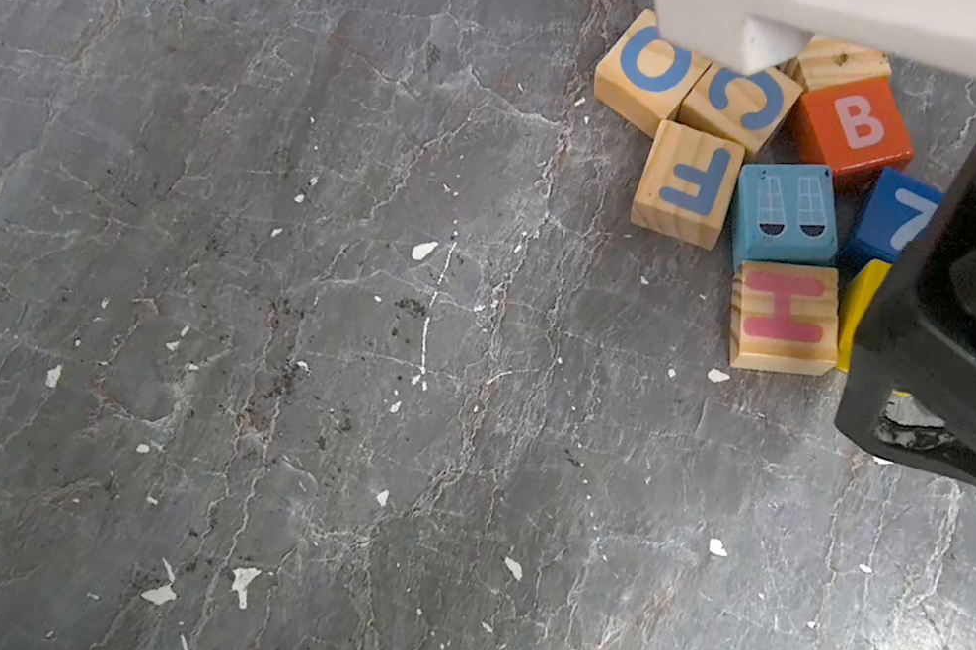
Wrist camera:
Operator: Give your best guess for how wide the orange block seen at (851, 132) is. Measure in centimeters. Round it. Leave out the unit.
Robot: 3
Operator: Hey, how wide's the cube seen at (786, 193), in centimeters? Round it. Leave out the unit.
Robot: 3
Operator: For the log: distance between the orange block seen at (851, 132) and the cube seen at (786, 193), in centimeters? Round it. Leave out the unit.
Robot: 3
